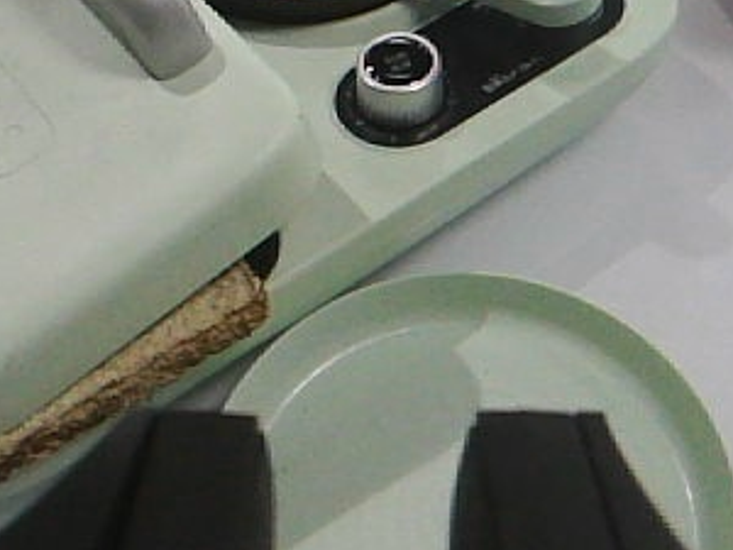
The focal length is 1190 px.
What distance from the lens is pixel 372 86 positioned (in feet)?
1.447

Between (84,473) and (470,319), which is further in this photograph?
(470,319)

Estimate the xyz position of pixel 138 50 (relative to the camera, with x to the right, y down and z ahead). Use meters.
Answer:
(-0.075, -0.074, 0.390)

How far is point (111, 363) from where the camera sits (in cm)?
39.0

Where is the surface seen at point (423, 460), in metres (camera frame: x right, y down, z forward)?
(0.021, 0.068, 0.440)

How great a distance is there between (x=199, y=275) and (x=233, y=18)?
14.9 cm

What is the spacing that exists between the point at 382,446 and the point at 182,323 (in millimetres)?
94

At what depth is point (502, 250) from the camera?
19.55 inches

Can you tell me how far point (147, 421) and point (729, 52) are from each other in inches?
19.38

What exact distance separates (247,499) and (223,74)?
305 millimetres

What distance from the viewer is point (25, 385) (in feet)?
1.216

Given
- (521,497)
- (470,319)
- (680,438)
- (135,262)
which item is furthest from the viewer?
(470,319)

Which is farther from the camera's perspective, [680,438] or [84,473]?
[680,438]

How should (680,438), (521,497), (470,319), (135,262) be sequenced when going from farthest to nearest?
(470,319), (680,438), (135,262), (521,497)

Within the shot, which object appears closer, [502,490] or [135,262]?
[502,490]

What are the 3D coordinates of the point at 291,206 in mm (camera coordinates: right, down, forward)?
(-25, -23, 404)

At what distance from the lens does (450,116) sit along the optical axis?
0.457m

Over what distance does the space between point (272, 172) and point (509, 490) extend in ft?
0.964

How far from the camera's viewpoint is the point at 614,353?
0.452 meters

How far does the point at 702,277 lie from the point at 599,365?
6.5cm

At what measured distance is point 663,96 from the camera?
1.768 feet

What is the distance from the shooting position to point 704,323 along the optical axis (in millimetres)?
473

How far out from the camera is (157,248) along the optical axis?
1.232 feet
